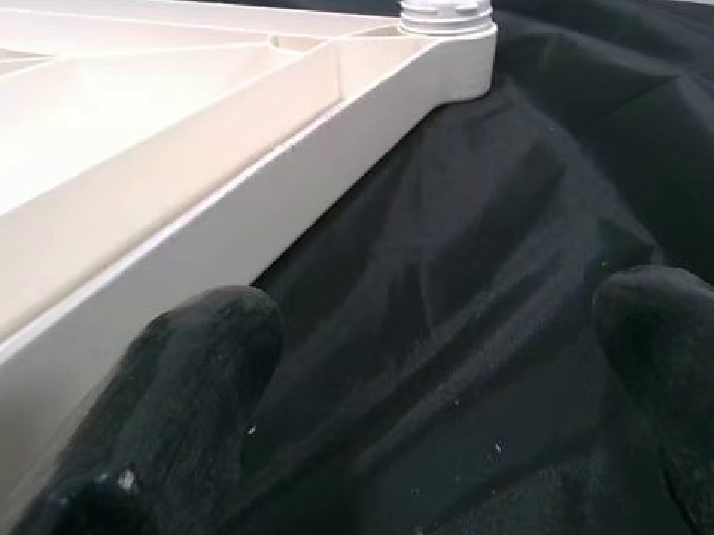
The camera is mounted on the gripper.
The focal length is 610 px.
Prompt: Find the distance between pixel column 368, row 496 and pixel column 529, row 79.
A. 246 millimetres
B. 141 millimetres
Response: A

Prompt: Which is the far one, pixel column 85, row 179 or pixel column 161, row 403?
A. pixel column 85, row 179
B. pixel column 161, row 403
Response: A

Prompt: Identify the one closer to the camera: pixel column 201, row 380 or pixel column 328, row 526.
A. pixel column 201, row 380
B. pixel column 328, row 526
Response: A

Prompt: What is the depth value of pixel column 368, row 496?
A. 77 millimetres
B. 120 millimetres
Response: B

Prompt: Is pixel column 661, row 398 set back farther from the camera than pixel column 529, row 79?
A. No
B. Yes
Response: A

